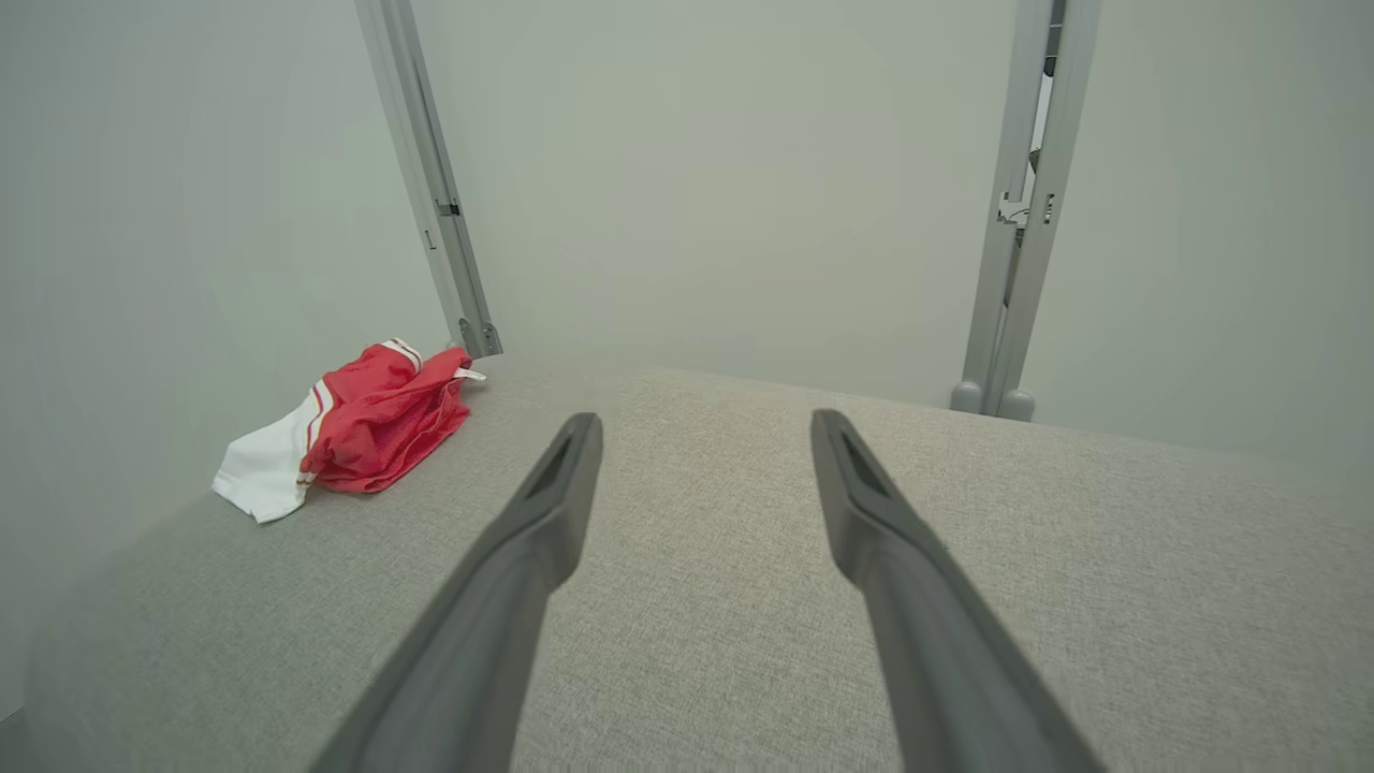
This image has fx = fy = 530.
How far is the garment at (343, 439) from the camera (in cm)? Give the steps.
True size ≈ 23.7 cm
Edges: (245, 511), (464, 352)
Apparent size = √((464 - 245)² + (511 - 352)²) = 271 px
Depth = focal length × true size / apparent size = 530 × 23.7 / 271 = 46.4 cm
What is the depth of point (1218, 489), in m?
0.342
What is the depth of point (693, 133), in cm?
80.2
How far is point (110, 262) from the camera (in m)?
0.597
